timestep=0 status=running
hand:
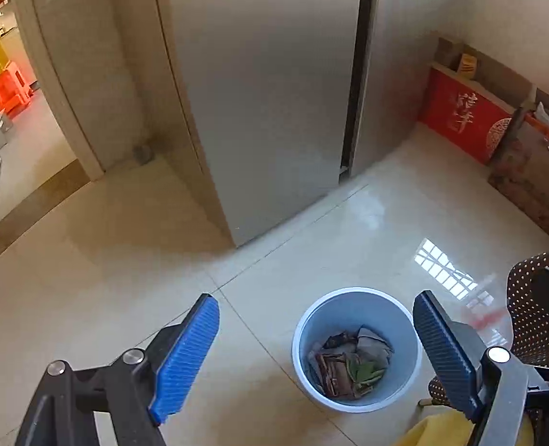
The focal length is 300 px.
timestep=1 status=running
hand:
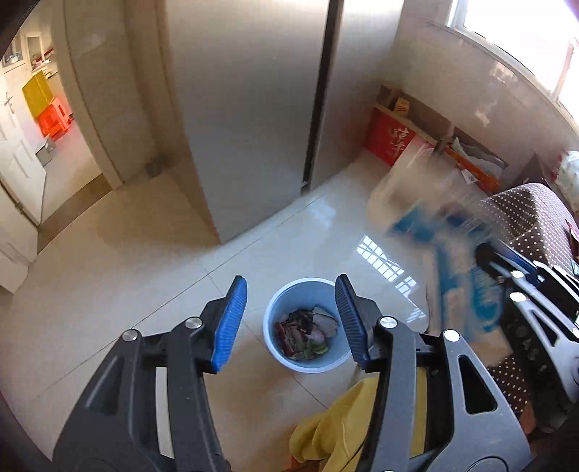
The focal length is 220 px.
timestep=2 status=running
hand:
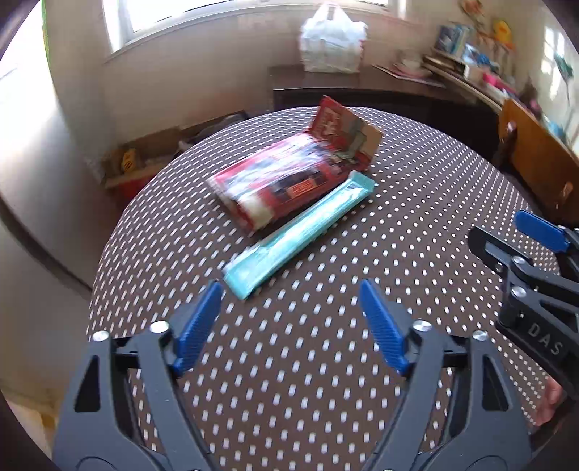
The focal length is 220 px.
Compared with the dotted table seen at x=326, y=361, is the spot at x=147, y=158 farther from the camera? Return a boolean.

True

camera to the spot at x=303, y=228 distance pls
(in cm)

About 17.8 cm

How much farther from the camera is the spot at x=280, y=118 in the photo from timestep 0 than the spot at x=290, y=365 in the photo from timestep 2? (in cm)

51.5 cm

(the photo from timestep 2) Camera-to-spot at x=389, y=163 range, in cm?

About 23.8 cm

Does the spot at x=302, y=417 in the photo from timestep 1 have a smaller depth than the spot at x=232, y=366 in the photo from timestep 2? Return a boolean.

False

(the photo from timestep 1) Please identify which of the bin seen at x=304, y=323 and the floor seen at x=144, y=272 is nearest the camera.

The bin

